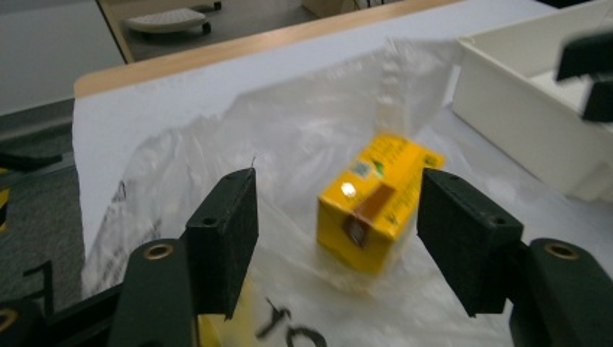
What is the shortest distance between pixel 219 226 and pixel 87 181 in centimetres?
29.5

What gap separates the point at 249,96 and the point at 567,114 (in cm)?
31.5

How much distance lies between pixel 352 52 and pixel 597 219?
344mm

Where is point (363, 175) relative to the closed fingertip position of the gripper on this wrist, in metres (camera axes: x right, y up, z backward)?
(0.019, 0.006, -0.043)

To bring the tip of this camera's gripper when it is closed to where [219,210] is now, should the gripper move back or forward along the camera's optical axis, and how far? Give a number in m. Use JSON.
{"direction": "back", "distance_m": 0.038}

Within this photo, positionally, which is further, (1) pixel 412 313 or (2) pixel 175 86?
(2) pixel 175 86

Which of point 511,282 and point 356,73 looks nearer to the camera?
point 511,282

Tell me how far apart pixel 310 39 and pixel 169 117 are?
25.3 centimetres

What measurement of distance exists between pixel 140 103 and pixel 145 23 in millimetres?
1607

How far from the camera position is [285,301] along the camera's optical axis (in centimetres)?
21.6

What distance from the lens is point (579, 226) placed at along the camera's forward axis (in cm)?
25.9

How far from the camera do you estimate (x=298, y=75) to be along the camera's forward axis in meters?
0.42

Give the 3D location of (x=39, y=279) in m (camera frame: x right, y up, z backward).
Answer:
(-0.744, -0.295, -0.867)

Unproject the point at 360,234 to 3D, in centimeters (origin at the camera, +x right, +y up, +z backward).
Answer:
(2.5, -2.9, -14.7)

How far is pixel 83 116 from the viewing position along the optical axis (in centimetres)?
36.0

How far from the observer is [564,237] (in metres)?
0.25

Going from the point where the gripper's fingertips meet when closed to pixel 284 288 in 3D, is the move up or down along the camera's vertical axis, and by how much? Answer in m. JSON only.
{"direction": "down", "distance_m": 0.074}

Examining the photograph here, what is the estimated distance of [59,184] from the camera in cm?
108.9

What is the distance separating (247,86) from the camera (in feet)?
1.32

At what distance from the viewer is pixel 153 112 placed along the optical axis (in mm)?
367

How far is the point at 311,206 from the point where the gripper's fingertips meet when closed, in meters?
0.16

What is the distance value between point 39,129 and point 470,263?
164.1 cm

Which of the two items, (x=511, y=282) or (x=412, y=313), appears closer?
(x=511, y=282)

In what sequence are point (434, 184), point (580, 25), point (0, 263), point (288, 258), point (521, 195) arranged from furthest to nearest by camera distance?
1. point (0, 263)
2. point (580, 25)
3. point (521, 195)
4. point (288, 258)
5. point (434, 184)

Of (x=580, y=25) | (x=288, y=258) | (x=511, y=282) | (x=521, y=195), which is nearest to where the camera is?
(x=511, y=282)

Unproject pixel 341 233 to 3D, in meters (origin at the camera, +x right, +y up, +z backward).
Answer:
(0.017, -0.030, -0.156)

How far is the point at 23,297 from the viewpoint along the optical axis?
0.84 meters
